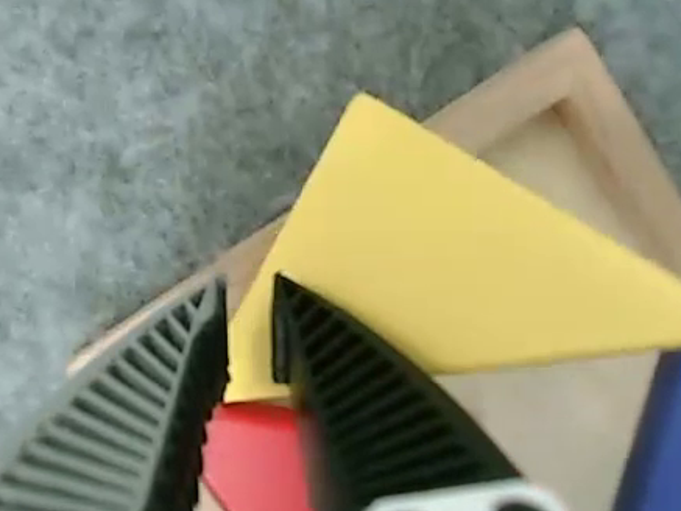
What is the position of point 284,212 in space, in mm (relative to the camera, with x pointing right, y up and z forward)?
(-12, 9, 144)

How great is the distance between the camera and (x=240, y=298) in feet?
0.455

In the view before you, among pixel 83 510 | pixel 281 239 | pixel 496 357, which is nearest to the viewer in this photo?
pixel 83 510

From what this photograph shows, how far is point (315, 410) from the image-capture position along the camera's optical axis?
0.096 meters

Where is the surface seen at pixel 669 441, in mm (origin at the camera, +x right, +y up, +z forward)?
(68, -39, 154)

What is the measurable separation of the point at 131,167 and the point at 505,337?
8.1 cm

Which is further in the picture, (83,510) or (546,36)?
(546,36)

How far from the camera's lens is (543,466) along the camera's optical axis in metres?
0.158

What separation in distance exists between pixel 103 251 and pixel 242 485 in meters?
0.054

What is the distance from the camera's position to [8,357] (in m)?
0.142

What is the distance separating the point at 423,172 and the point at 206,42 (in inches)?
2.21

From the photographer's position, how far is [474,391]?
0.153m

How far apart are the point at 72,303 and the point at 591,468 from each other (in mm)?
116

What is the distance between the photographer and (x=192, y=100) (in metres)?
0.138

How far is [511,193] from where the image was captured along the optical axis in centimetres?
10.0

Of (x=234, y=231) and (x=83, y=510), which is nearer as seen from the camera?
(x=83, y=510)

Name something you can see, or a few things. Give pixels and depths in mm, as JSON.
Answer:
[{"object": "yellow triangle", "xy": [472, 248], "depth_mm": 103}]

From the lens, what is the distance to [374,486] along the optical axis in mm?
82
